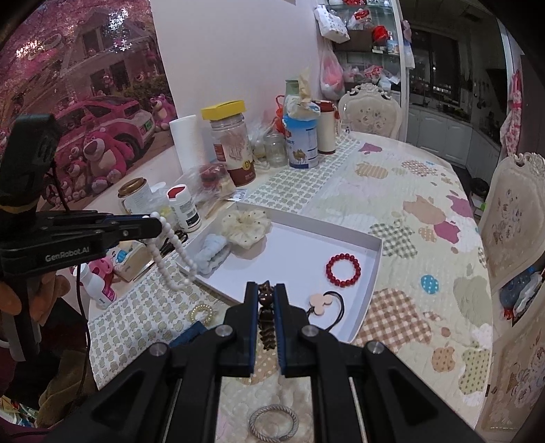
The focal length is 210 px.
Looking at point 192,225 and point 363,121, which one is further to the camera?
point 363,121

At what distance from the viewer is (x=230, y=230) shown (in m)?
0.403

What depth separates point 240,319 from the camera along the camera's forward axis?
0.084 metres

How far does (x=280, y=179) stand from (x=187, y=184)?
265 mm

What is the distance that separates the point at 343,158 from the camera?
2.310 ft

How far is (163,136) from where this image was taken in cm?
51.1

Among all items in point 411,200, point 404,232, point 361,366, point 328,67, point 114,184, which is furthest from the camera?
point 328,67

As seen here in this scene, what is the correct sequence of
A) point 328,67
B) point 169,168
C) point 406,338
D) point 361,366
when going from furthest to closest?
point 328,67, point 169,168, point 406,338, point 361,366

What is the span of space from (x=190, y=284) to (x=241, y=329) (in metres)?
0.324

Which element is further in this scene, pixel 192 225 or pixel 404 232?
pixel 192 225

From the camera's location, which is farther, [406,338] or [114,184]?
[114,184]

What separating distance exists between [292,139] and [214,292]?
490 millimetres

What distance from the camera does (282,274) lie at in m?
0.354

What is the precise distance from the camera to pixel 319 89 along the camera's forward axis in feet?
4.182

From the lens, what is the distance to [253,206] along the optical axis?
18.85 inches

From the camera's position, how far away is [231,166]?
59.2cm

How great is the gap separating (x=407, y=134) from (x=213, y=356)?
349.3 centimetres

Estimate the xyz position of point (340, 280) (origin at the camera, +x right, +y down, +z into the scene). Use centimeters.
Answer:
(11.3, 9.6, 32.9)

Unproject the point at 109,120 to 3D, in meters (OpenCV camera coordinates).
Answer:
(-0.382, -0.251, 0.354)

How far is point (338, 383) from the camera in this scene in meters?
0.048

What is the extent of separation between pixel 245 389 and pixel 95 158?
55.3cm

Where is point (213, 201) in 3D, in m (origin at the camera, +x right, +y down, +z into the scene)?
(-0.154, -0.053, 0.545)

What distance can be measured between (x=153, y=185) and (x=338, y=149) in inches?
26.19
